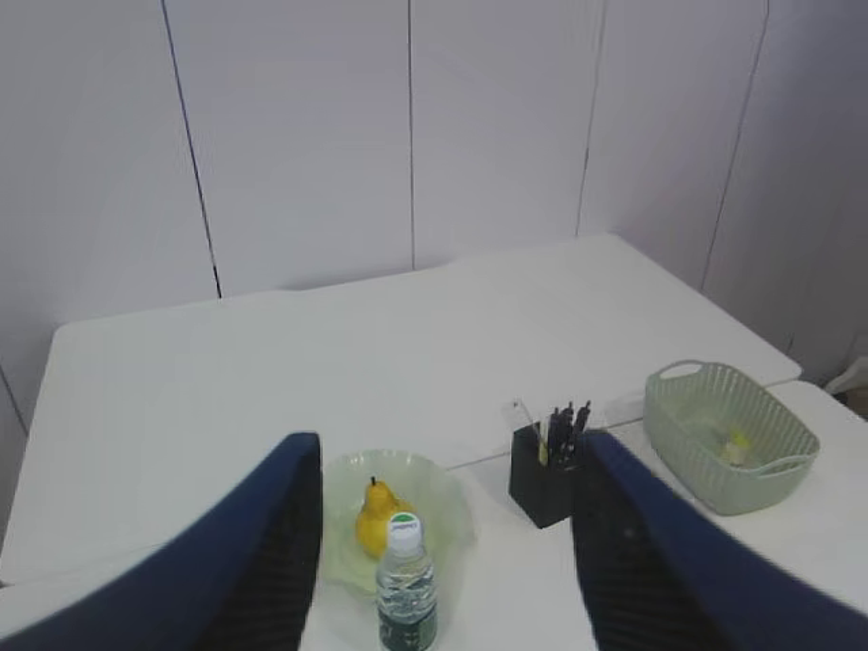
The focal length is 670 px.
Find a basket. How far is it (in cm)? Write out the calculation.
Position in the image: (703, 403)
Edge pixels: (677, 477), (765, 389)
Span in pixels = sqrt((765 - 677)^2 + (477 - 389)^2) = 124 px
True span ≈ 17.7 cm
Distance from the camera = focal length * true span / span in pixels = 670 * 17.7 / 124 = 95.6 cm
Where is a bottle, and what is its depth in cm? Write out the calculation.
Position in the image: (404, 570)
Edge pixels: (377, 583), (433, 580)
Span in pixels = sqrt((433 - 377)^2 + (583 - 580)^2) = 56 px
True span ≈ 5.3 cm
Distance from the camera = focal length * true span / span in pixels = 670 * 5.3 / 56 = 63.4 cm
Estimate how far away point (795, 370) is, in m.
1.11
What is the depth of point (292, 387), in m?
1.09
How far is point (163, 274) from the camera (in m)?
1.26
